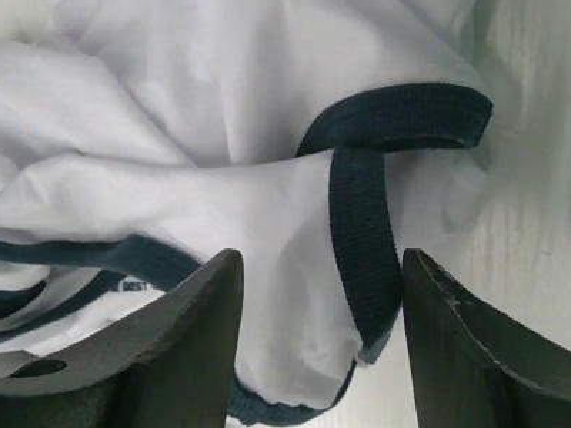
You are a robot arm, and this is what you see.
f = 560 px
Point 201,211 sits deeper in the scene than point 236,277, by 61 mm.
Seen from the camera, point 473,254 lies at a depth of 219 mm.
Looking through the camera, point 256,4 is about 175 mm away.
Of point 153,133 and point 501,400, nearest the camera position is point 501,400.
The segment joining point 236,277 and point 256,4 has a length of 90 mm.
